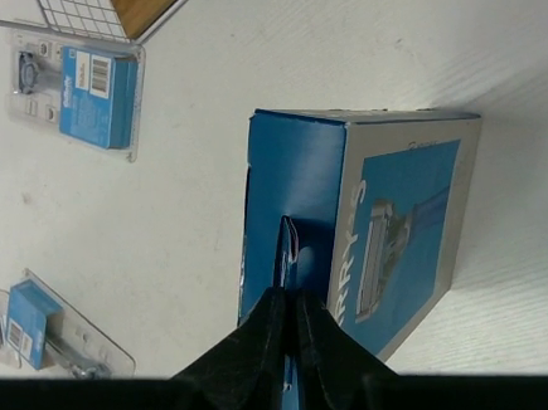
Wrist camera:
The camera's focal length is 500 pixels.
Give me the depth of the spot at pixel (x=238, y=125). Answer in a sentence. Answer: The camera is separated from the spot at pixel (x=238, y=125) by 38.8 centimetres.
Could you estimate how far the spot at pixel (x=108, y=83) is from the camera? Answer in a sentence. Answer: The camera's distance to the spot at pixel (x=108, y=83) comes out to 42.9 centimetres.
Does the camera see the spot at pixel (x=441, y=15) at a greater distance than the blue-and-grey razor box @ (x=389, y=223)? Answer: Yes
Estimate the depth separation of the spot at pixel (x=82, y=199) relative to the spot at pixel (x=475, y=69). Answer in a sentence. Answer: Subtracting the depth of the spot at pixel (x=475, y=69) from that of the spot at pixel (x=82, y=199) gives 21.9 centimetres.
Looking at this photo, what's the depth of the spot at pixel (x=498, y=190)? Answer in a sentence. Answer: The range from the camera to the spot at pixel (x=498, y=190) is 29.1 centimetres.
If you measured straight from the blue-and-grey razor box @ (x=389, y=223) to the spot at pixel (x=68, y=271) with a ruler, what would you get? Answer in a sentence. Answer: A string stretched from the blue-and-grey razor box @ (x=389, y=223) to the spot at pixel (x=68, y=271) would measure 44.9 centimetres.
Give me the depth of the spot at pixel (x=68, y=271). Answer in a sentence. Answer: The spot at pixel (x=68, y=271) has a depth from the camera of 54.1 centimetres.
